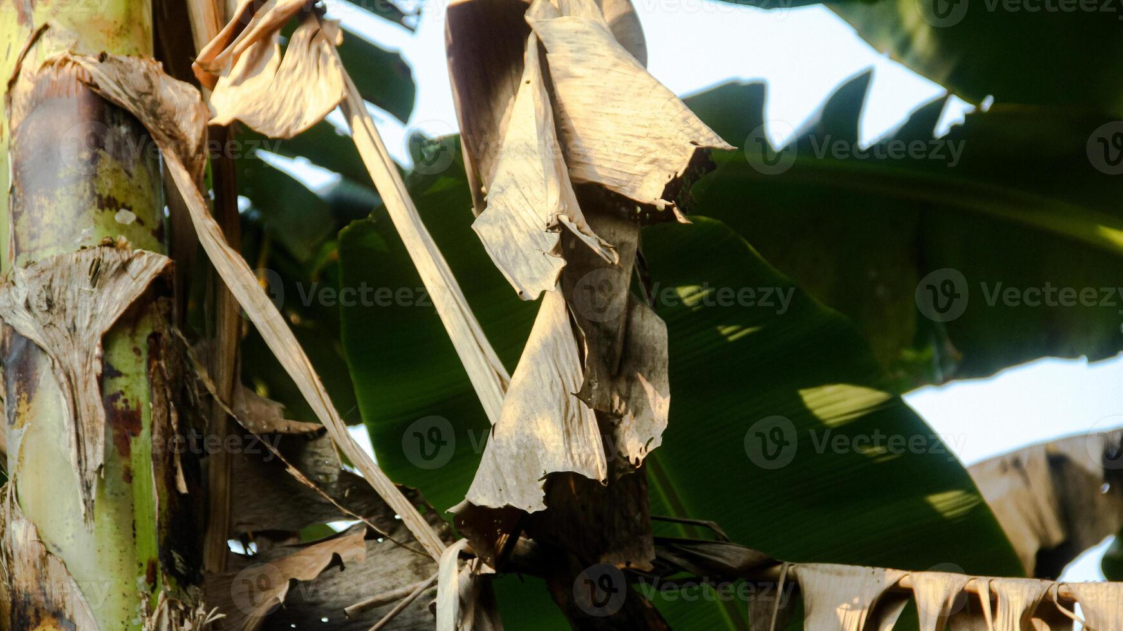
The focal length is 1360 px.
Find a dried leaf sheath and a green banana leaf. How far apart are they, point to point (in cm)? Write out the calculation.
Dried leaf sheath: pixel (227, 257), depth ≈ 138.2 cm
Green banana leaf: pixel (704, 405), depth ≈ 188.2 cm
Offset across the image ≈ 56.9 cm
Depth offset = 188.2 − 138.2 = 50.0 cm
Straight-line distance = √(offset across the image² + depth offset²) = √(56.9² + 50.0²) = 75.7 cm
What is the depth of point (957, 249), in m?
2.30
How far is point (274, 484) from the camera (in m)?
1.54
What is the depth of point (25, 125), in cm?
143.0
